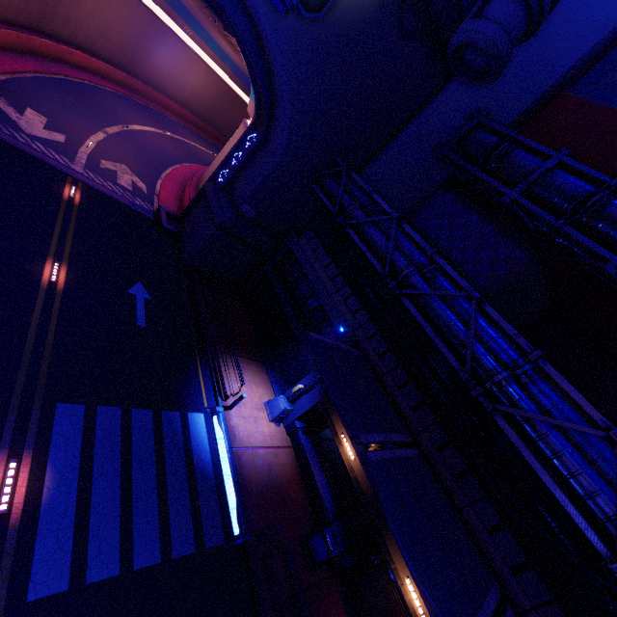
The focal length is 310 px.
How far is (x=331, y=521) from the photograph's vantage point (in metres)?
12.7

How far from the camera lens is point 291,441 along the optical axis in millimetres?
15109

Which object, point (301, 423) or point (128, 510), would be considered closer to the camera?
point (128, 510)

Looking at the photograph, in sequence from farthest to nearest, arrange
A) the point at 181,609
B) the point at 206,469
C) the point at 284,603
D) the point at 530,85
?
the point at 530,85, the point at 206,469, the point at 284,603, the point at 181,609

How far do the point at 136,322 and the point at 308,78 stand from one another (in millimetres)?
13566

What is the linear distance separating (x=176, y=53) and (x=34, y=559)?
156 feet

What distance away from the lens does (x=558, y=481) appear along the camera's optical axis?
8586mm

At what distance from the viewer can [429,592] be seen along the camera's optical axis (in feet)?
21.1

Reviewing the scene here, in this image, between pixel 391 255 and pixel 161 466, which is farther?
pixel 391 255

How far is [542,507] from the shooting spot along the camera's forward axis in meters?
9.05

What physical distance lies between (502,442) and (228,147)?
25.5m

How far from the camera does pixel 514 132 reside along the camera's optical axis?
1476cm

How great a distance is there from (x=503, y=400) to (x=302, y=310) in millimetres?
11050

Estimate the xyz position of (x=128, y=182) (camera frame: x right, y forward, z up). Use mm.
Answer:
(-12139, 20828, 8494)

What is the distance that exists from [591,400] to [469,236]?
11416mm

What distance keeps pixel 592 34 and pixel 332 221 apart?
15.2 m

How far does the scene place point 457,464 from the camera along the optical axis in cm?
1052

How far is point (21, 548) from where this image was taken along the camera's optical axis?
6734 mm

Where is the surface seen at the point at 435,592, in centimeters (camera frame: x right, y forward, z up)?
(269, 654, -601)

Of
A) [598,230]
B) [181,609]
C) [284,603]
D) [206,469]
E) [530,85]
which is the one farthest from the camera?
[530,85]

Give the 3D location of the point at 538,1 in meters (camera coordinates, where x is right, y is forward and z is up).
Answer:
(8.90, 11.94, 11.88)

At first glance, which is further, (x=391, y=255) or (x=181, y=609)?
(x=391, y=255)

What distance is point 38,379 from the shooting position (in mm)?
9117
